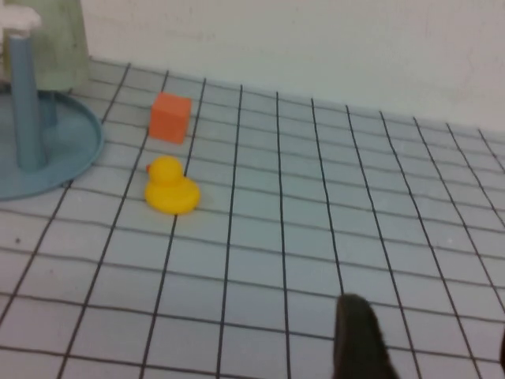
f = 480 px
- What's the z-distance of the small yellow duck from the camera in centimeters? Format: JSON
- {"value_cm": 37.9}
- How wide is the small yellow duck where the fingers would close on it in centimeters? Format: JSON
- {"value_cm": 3.5}
